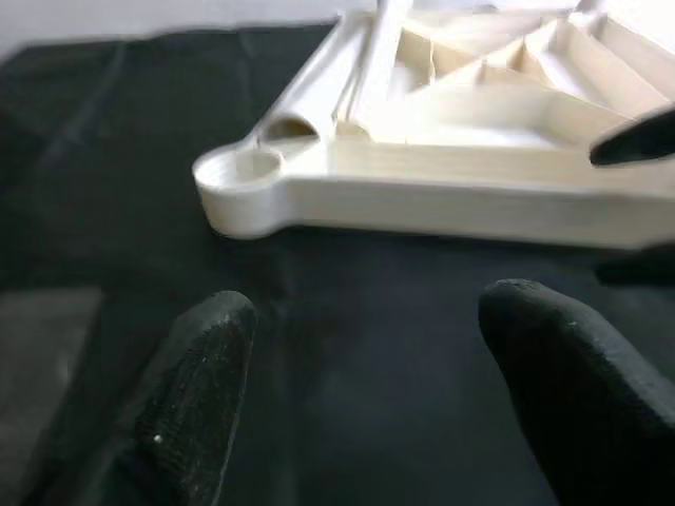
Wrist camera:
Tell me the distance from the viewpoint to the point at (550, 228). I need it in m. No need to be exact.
0.23 m
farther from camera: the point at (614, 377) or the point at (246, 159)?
the point at (246, 159)
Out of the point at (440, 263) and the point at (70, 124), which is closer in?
the point at (440, 263)
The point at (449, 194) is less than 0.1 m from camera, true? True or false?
false
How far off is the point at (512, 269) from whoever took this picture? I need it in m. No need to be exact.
0.23 m
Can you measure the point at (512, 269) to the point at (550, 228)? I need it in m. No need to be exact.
0.03 m
